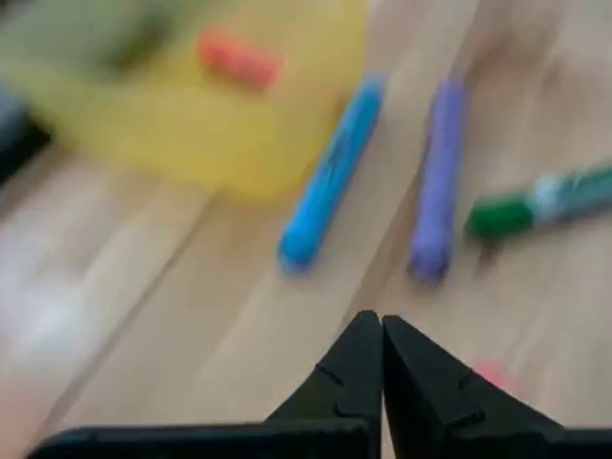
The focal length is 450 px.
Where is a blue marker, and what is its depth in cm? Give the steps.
Position in the image: (333, 175)
Edges: (318, 167), (349, 182)
Apparent span = √((349 - 318)² + (182 - 167)²) = 34 px
Physical span ≈ 1.7 cm
Depth = focal length × physical span / apparent span = 450 × 1.7 / 34 = 22.5 cm
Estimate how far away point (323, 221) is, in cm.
20.8
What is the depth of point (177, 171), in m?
0.248
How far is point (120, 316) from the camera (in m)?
0.207
